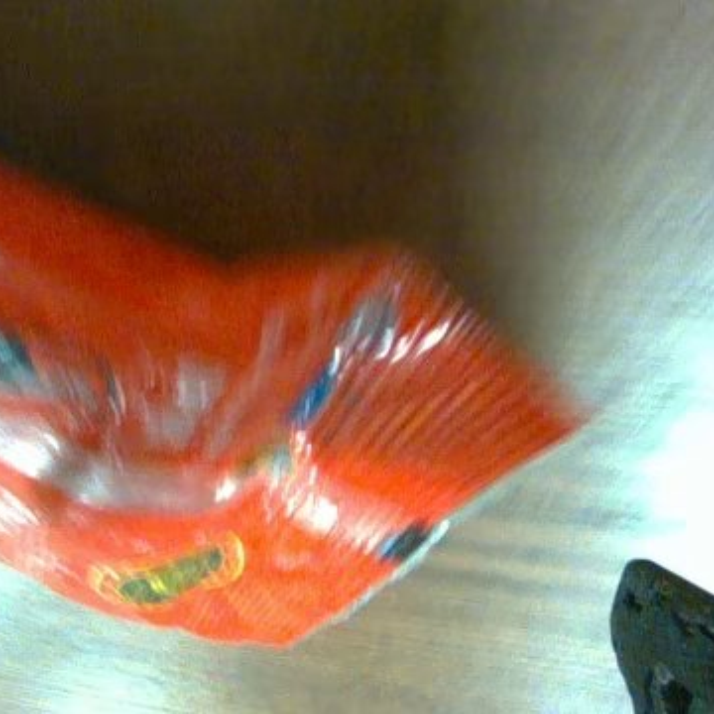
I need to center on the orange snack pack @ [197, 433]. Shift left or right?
Left.

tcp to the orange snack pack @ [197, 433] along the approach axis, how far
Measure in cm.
Approximately 1.3 cm.

